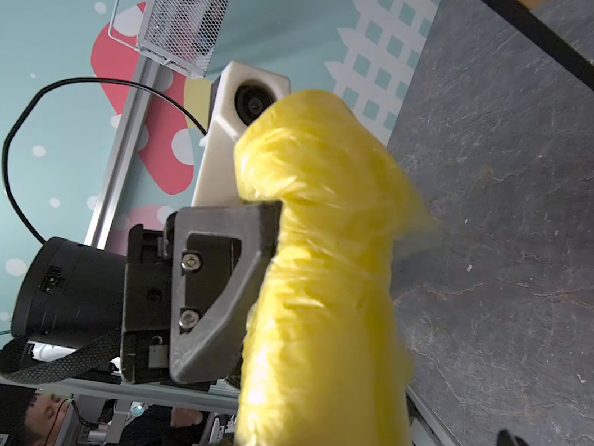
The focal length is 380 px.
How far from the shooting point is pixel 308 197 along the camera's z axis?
0.345 feet

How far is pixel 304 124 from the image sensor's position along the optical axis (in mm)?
115

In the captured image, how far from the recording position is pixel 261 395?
0.09m

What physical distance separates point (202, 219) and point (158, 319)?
53 mm

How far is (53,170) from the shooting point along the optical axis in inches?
26.52

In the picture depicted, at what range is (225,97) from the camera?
0.639 ft

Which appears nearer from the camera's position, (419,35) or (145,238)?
(145,238)

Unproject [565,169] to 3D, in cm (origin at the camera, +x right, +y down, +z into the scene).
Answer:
(25.7, -4.8, 32.9)

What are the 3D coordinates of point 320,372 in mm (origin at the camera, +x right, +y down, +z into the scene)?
(6, 33, 86)

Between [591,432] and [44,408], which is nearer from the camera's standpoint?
[591,432]

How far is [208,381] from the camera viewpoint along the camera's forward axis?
16.7cm

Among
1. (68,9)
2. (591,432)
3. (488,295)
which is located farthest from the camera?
(68,9)

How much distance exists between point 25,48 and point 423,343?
0.69 m

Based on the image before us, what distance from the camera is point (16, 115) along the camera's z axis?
2.147 ft

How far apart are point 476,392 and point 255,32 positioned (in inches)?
24.78

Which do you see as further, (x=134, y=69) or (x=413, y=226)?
(x=134, y=69)

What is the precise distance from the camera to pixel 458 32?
59.6 cm

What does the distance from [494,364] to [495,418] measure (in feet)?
0.15

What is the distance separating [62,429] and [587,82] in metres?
1.04

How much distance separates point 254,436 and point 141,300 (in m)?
0.11

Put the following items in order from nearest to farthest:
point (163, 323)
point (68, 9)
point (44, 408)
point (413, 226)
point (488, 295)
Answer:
point (413, 226)
point (163, 323)
point (488, 295)
point (68, 9)
point (44, 408)

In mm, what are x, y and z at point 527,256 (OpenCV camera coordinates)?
(227, 30, 338)

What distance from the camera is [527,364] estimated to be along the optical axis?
11.83 inches
